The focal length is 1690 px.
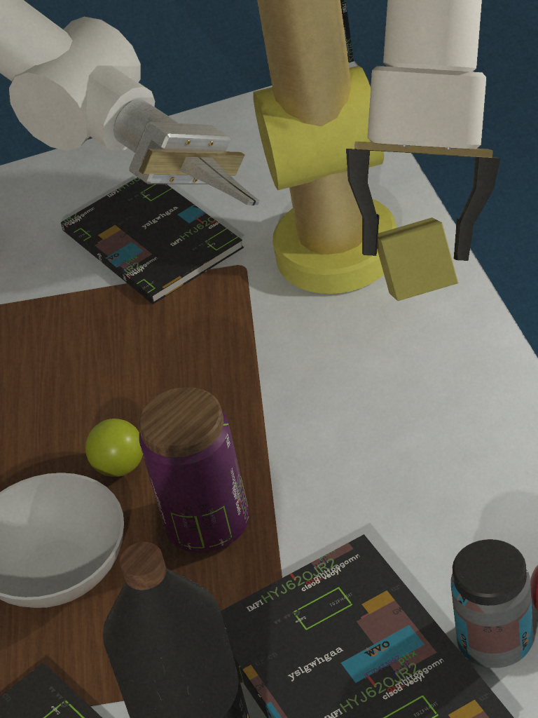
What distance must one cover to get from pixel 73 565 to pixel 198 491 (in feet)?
0.524

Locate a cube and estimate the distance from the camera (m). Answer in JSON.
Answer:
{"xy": [416, 259], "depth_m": 1.286}

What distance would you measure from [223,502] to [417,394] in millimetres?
259

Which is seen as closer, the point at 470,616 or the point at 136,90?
the point at 470,616

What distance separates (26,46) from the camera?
148.0 cm

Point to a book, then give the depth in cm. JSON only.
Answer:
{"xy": [151, 237], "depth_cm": 189.5}

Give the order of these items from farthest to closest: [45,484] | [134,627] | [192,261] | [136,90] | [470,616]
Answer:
[192,261] > [45,484] > [136,90] > [470,616] > [134,627]

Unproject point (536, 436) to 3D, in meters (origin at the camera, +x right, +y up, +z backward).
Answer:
(0.257, -0.074, -1.616)

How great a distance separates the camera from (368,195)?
1294mm

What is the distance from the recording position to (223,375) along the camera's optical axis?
5.699ft

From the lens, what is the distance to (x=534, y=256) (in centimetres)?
307.9

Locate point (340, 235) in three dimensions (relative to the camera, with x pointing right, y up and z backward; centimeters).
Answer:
(7.5, 13.0, -177.8)

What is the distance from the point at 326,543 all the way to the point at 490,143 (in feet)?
6.272

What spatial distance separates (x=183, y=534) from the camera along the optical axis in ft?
5.091

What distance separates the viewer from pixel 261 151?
6.560 feet

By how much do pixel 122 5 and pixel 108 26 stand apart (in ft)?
7.997

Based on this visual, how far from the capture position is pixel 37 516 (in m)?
1.612

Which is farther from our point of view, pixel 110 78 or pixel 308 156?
pixel 308 156

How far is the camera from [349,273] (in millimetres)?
1778
